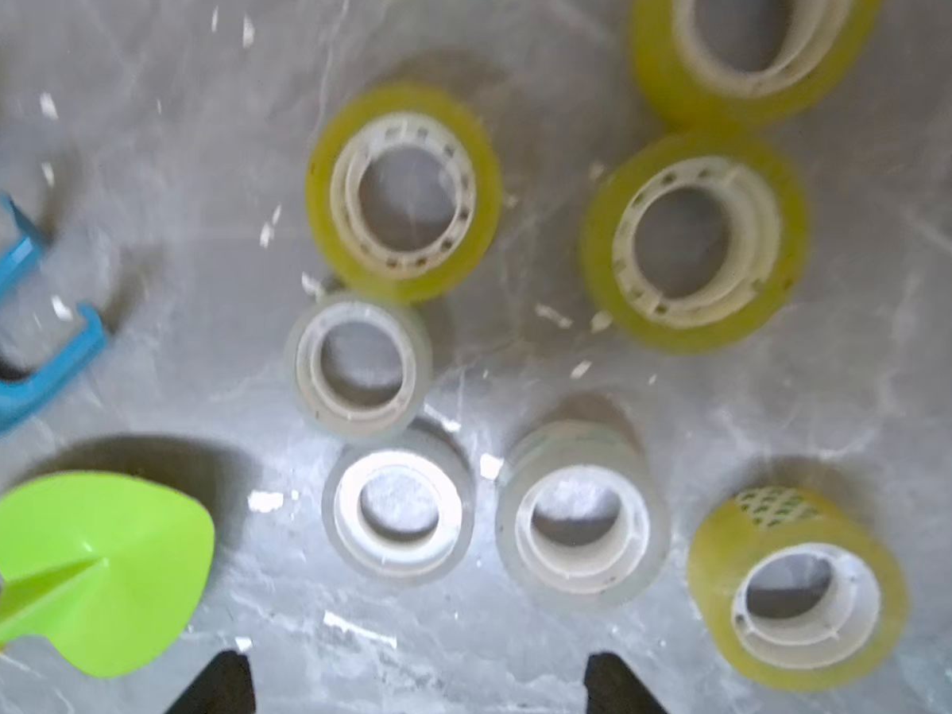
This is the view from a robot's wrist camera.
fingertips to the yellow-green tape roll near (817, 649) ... 5 inches.
